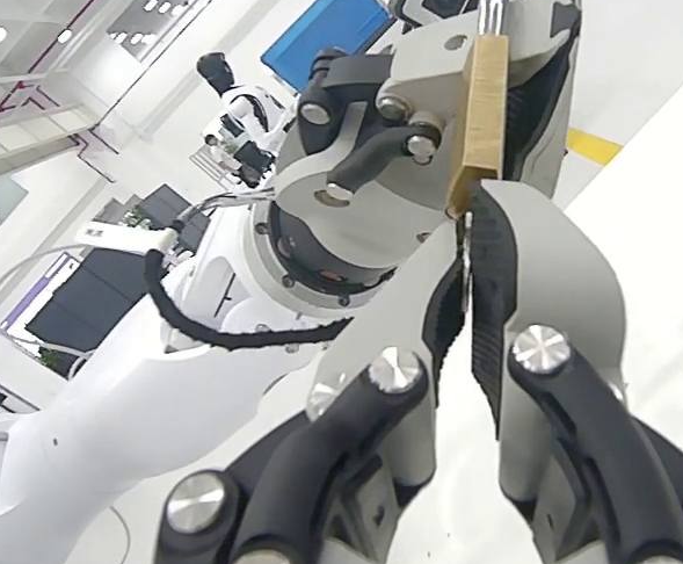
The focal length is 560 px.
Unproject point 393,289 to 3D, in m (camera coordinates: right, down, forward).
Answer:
(0.010, 0.001, 0.107)

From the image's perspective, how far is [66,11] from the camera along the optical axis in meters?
5.807

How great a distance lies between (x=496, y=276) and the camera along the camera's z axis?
4.15 inches

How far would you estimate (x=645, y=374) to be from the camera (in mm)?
329

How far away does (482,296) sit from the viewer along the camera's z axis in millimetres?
112

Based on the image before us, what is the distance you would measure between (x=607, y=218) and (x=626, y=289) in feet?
0.307

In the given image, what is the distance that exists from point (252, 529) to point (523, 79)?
0.357ft

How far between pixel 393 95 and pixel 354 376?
0.286 ft

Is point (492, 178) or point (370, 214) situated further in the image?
point (370, 214)

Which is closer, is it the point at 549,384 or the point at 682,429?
the point at 549,384

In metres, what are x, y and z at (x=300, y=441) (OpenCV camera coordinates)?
(-0.005, 0.021, 0.080)

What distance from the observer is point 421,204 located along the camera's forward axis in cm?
18.0

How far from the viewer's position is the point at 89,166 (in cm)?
593.7

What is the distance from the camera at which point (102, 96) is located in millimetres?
6018

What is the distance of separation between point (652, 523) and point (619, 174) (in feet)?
1.593

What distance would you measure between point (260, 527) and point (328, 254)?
16.4 centimetres

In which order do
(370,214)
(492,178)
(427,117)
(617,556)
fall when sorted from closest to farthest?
(617,556) → (492,178) → (427,117) → (370,214)

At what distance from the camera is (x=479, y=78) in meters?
0.119

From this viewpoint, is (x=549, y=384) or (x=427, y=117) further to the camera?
(x=427, y=117)

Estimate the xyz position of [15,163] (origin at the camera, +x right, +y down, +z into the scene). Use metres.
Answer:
(-3.126, -1.157, 5.734)

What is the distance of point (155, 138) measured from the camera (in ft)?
19.433

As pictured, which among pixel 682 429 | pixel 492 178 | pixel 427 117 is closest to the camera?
pixel 492 178

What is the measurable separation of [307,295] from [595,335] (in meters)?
0.175
